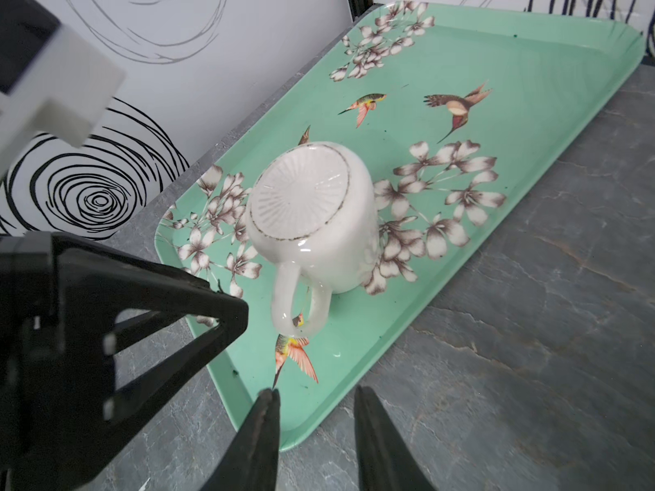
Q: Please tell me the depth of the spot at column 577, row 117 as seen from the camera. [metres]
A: Looks like 0.237 m.
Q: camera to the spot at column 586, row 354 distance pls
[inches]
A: Approximately 6.8 in.
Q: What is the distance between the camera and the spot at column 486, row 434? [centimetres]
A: Depth: 17.1 cm.
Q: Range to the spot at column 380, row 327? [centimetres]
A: 21.5 cm.
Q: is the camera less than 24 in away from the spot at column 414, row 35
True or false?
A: True
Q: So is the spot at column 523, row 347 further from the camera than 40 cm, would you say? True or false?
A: False
